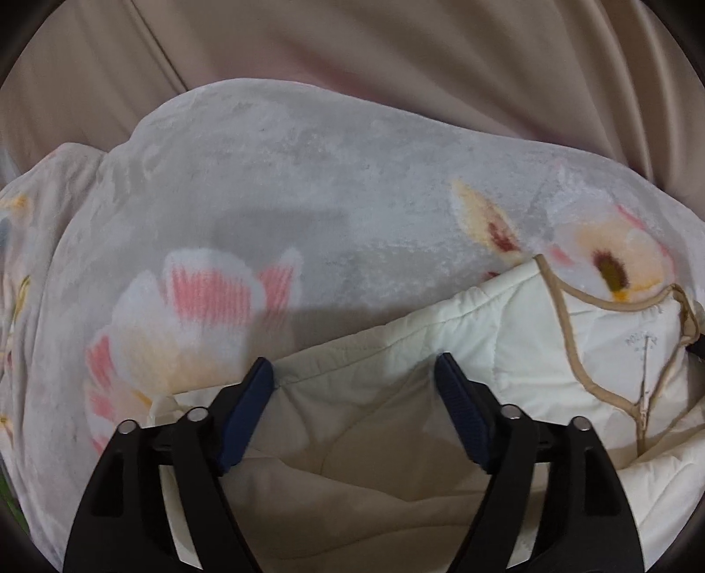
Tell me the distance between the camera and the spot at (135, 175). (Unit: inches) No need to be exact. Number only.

7

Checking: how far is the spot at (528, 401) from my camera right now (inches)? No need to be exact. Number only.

4

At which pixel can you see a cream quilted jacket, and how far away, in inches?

(507, 335), 4in

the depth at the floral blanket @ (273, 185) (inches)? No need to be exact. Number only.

7

